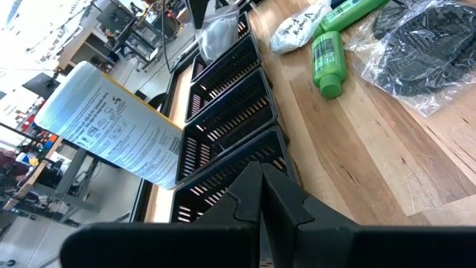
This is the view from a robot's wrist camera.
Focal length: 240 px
> How far ahead of the fingertips, along the gripper's axis, is the green bottle seen at (x=329, y=70)? Use a full sentence.
Along the tool axis, the green bottle seen at (x=329, y=70) sits beyond the tool tip by 183mm.
> The green bottle seen at (x=329, y=70) - right of the hand or not?
Yes.
